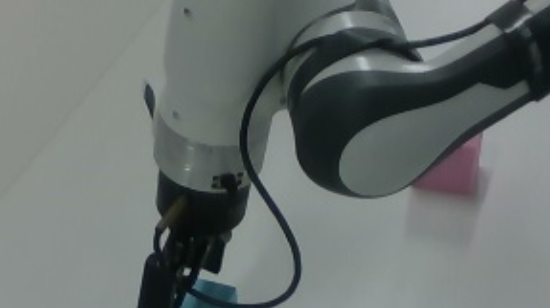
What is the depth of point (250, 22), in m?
0.780
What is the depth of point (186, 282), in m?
0.959
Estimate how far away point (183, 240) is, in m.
0.932
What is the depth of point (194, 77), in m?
0.814
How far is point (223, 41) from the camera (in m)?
0.788
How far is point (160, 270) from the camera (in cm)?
92.1
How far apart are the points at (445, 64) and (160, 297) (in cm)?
30.5
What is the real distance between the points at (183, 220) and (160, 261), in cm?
3.7
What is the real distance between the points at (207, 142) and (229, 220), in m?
0.092
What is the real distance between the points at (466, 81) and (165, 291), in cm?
30.2
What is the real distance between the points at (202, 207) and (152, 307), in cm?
10.1
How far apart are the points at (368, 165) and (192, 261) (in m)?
0.235
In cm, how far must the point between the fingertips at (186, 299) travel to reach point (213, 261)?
4.5
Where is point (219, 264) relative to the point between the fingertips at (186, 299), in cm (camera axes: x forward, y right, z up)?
1.8, 3.0, 3.0
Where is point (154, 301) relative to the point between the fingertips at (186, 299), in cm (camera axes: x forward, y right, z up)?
-7.6, -2.8, 0.3
